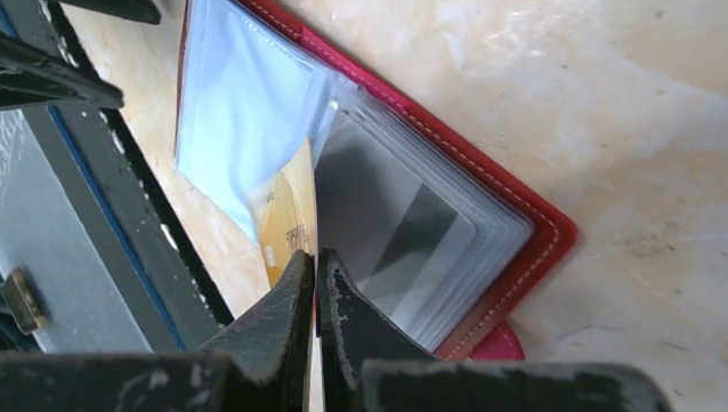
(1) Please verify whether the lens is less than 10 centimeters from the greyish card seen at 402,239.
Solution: No
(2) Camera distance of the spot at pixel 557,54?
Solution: 11.4 centimeters
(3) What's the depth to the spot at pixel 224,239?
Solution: 24.3 centimeters
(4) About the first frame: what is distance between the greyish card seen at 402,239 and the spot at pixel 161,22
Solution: 14.9 centimeters
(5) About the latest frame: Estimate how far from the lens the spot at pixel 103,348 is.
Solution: 45.1 centimeters
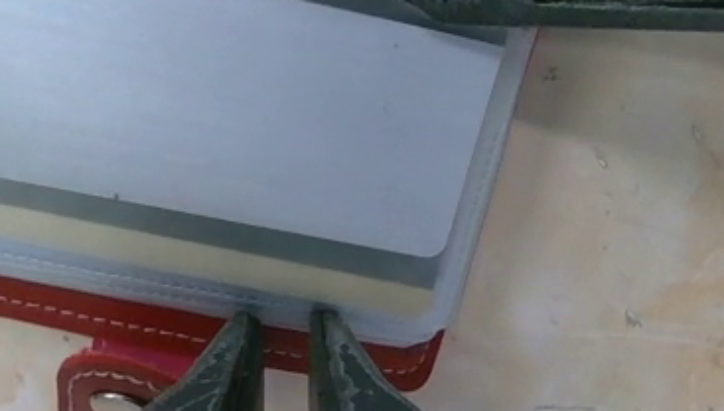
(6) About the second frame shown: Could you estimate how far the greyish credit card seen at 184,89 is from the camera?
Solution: 12.8 centimeters
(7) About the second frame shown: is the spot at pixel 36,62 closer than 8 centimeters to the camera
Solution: No
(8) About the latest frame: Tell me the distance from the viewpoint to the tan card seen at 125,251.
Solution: 13.5 centimeters
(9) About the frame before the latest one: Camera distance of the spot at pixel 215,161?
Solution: 20.7 centimeters
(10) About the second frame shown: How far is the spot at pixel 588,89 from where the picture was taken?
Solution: 15.0 centimeters
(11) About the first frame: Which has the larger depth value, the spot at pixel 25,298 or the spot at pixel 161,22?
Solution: The spot at pixel 25,298
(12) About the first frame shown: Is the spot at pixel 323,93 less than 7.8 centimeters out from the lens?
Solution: No
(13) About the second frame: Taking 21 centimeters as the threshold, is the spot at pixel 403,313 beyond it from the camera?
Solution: No
